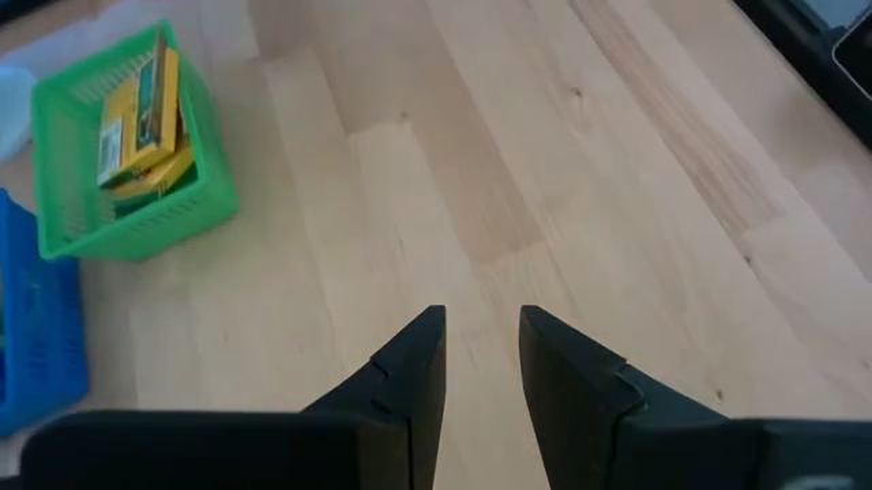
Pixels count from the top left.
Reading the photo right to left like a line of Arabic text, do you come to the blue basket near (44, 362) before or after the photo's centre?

after

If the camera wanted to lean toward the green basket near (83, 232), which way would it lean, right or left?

left

